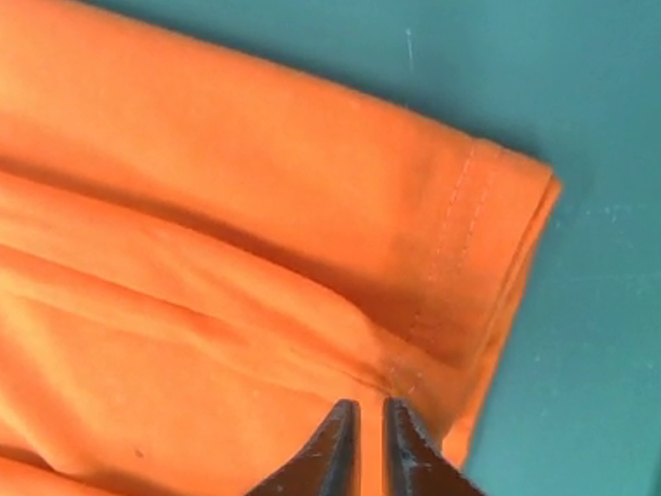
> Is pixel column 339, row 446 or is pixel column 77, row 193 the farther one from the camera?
pixel column 77, row 193
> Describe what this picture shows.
A close view from above shows a creased orange cloth with a stitched edge lying on a teal surface, with the tips of two dark gripper fingers at the bottom.
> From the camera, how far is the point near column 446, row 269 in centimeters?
approximately 15.6 cm
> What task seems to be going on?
Handling a piece of cloth, perhaps to fold or straighten it
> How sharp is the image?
It is somewhat soft and blurry, though the stitching can still be made out.
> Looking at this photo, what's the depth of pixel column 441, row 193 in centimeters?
approximately 15.3 cm
